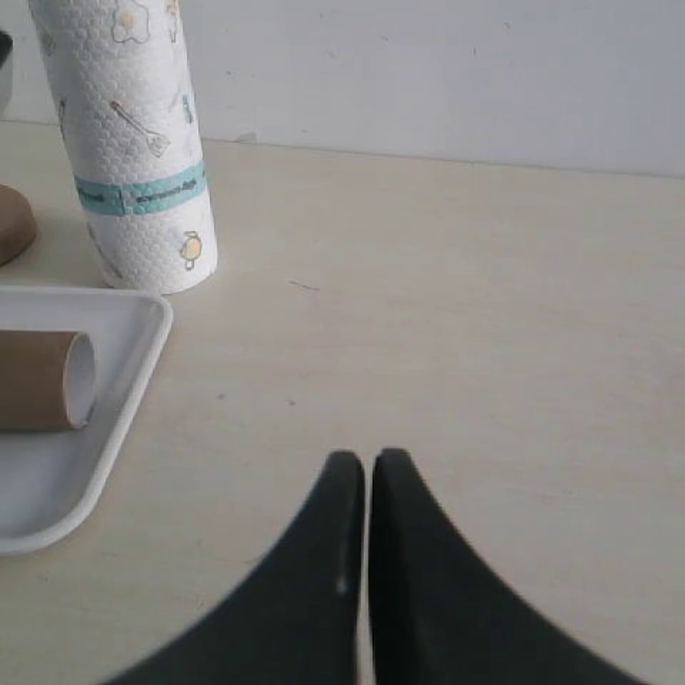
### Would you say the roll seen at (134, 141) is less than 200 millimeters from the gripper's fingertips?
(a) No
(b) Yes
a

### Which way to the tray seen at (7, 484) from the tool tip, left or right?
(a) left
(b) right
a

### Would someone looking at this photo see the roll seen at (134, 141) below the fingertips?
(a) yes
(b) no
b

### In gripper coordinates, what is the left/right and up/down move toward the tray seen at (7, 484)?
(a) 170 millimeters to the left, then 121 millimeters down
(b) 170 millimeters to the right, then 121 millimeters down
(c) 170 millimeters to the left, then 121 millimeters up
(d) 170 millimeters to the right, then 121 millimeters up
a

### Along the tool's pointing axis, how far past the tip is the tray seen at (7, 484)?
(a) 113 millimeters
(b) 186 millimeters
b

